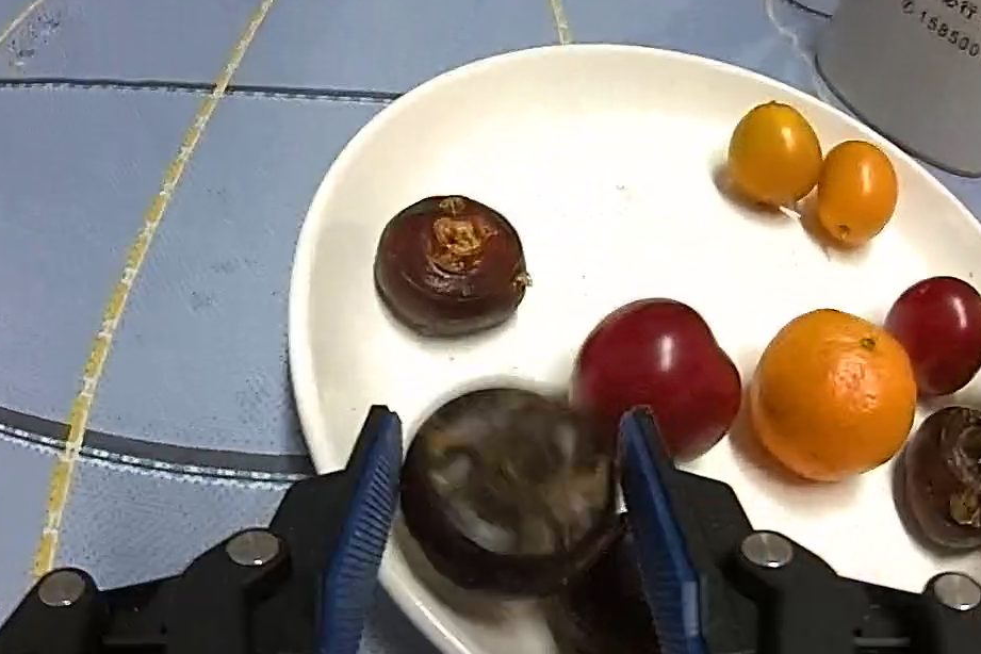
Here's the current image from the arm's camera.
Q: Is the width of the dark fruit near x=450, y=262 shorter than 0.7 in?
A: no
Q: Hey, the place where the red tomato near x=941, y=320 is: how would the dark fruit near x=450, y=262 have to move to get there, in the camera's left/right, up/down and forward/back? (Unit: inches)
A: right 6.0 in, down 0.7 in and forward 0.2 in
